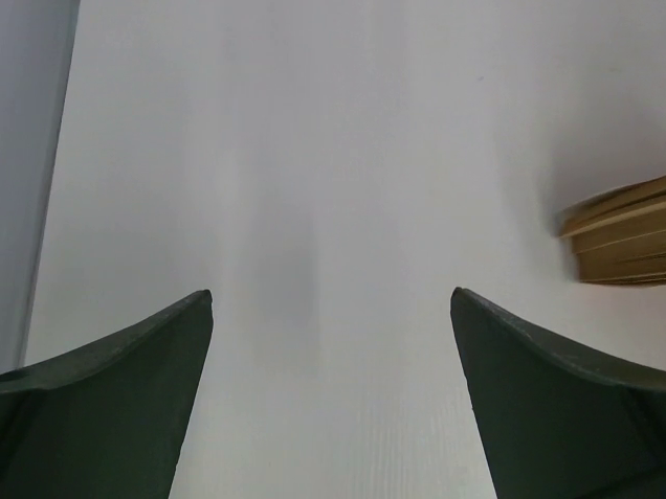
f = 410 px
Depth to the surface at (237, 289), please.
Roughly 29.4 centimeters.
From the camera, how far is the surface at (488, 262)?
The surface at (488, 262) sits about 28.8 centimeters away.
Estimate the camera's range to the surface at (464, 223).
I'd estimate 29.5 centimeters.
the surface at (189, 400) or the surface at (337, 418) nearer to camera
Going with the surface at (189, 400).
